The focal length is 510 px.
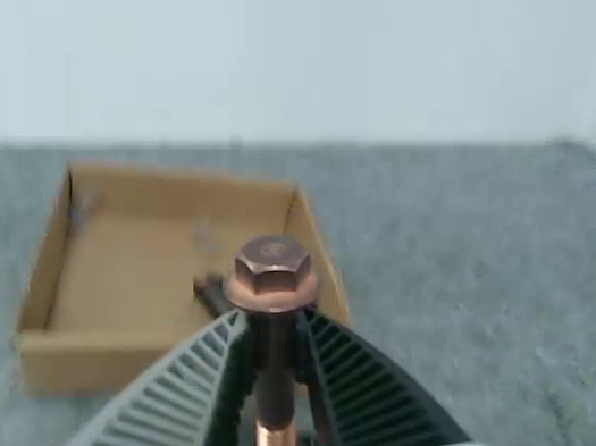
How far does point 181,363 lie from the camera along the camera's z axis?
0.328 ft

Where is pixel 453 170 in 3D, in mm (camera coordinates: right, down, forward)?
(176, -59, 576)

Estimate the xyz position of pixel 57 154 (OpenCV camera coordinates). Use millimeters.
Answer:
(-207, -58, 453)

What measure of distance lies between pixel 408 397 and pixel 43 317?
0.270 metres

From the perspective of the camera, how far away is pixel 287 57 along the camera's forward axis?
49.9 cm

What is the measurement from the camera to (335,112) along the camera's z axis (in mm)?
551

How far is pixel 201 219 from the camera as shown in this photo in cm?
40.1

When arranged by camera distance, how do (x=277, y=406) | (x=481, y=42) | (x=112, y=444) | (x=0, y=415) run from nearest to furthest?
(x=112, y=444) < (x=277, y=406) < (x=0, y=415) < (x=481, y=42)

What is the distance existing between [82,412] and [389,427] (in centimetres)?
22.3

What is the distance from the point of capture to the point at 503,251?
0.460m

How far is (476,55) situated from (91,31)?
392 millimetres

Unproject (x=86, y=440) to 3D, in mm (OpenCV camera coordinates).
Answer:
(-33, 34, 82)

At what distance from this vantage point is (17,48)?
42.0 centimetres

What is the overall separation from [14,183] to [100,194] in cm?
8.3

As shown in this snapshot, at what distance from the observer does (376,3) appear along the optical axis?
0.496 metres

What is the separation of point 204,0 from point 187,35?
3.3 centimetres

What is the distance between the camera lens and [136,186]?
38.0cm

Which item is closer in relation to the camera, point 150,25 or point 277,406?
point 277,406

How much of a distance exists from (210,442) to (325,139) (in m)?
0.501

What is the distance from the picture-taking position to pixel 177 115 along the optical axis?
495 mm

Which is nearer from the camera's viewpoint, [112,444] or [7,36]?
[112,444]

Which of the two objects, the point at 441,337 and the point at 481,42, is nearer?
the point at 441,337

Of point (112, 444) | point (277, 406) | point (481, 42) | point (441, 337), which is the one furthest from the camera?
point (481, 42)
